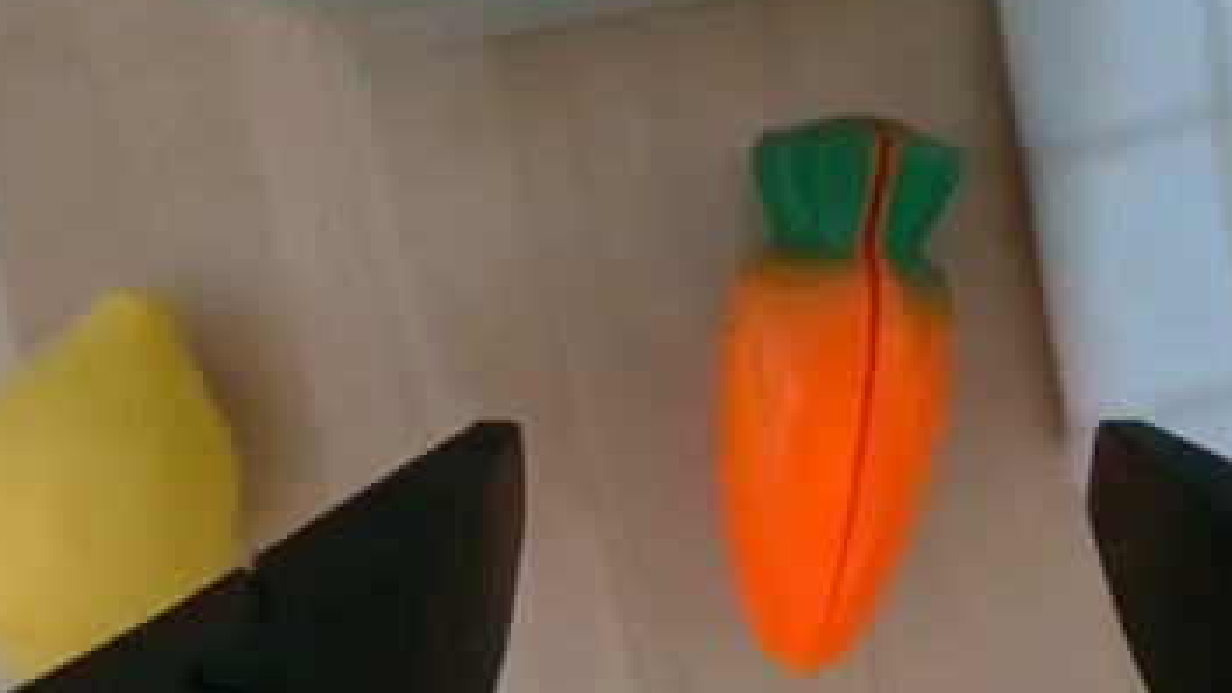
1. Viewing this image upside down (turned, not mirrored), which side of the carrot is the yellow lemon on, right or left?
right
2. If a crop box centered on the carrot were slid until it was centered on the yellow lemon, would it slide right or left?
left
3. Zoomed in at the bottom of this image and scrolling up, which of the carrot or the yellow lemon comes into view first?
the yellow lemon
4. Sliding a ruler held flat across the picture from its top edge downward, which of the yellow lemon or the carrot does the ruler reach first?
the carrot
